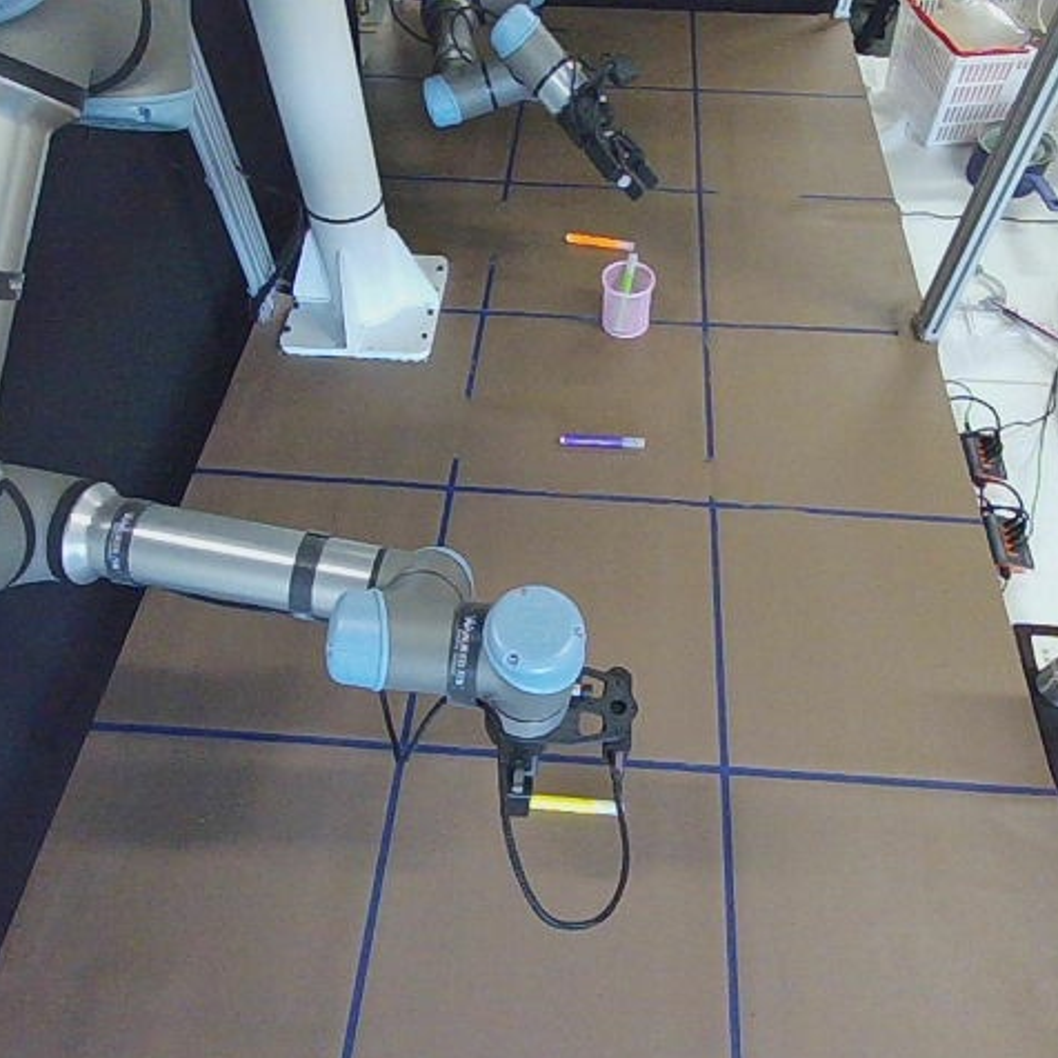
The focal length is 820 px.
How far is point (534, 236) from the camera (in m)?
1.61
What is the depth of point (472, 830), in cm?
96.4
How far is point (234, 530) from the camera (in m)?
0.74
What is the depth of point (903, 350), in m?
1.42
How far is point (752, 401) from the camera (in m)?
1.36
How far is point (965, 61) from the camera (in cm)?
178.5
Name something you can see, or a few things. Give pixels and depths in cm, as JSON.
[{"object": "white red plastic basket", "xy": [961, 67], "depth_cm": 180.3}, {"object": "long metal rod", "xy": [1025, 323], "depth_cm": 158.7}, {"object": "pink mesh pen holder", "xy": [625, 301], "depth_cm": 140.8}]
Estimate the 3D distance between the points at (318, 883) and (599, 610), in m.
0.48
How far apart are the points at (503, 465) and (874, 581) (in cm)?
57.0
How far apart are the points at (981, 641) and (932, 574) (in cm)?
11.0
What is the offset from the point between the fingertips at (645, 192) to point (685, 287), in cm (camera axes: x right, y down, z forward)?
10.1, 7.7, 25.2
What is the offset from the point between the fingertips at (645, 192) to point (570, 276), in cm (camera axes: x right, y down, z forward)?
-11.3, 5.0, 27.3
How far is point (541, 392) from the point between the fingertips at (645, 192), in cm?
35.0
